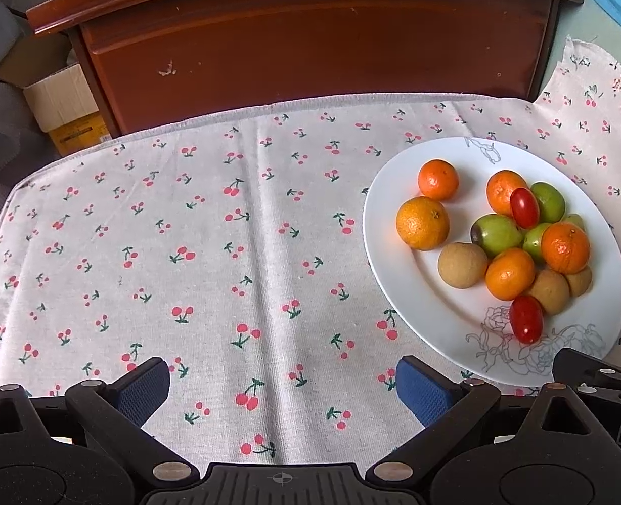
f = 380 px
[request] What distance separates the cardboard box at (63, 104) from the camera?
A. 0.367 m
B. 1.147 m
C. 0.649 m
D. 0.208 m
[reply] A.
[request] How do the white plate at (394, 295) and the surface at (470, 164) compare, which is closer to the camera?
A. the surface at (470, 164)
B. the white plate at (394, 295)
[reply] B.
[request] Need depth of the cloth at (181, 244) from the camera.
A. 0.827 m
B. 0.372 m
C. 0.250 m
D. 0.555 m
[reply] C.
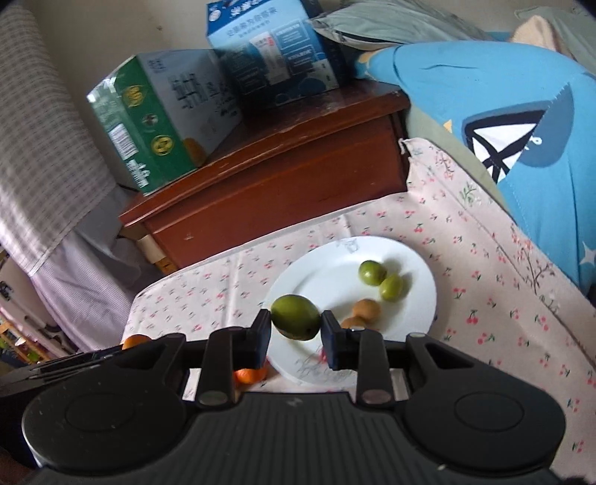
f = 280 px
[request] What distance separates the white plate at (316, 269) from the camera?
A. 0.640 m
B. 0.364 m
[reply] B.
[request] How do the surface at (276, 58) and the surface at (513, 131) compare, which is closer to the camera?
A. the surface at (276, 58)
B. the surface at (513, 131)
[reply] B.
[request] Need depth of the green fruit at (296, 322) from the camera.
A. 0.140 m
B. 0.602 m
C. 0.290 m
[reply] A.
